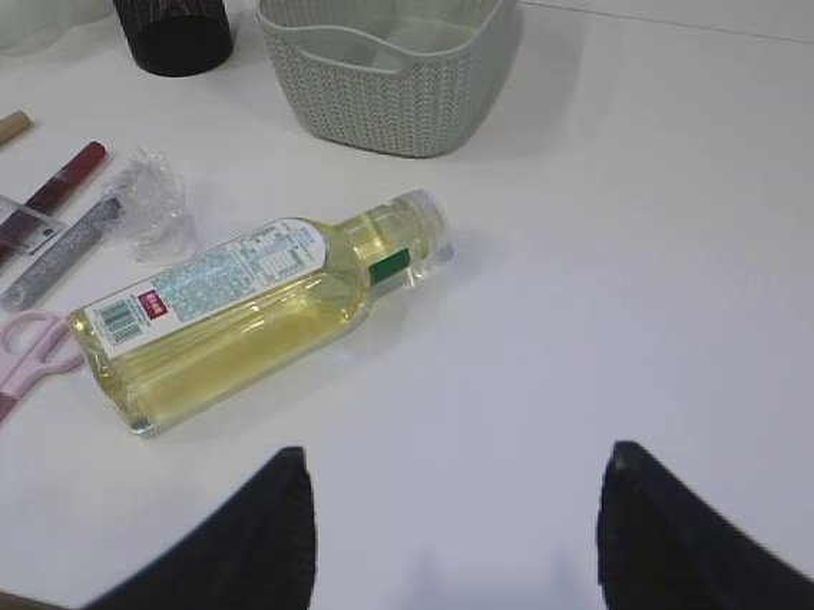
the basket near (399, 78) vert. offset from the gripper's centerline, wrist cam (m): up by 0.026
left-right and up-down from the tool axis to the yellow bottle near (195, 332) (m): left by 0.121, down by 0.074
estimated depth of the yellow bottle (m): 0.340
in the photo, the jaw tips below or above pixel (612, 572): above
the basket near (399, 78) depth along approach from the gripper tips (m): 0.371
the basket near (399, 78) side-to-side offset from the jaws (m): left by 0.028
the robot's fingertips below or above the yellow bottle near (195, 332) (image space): below
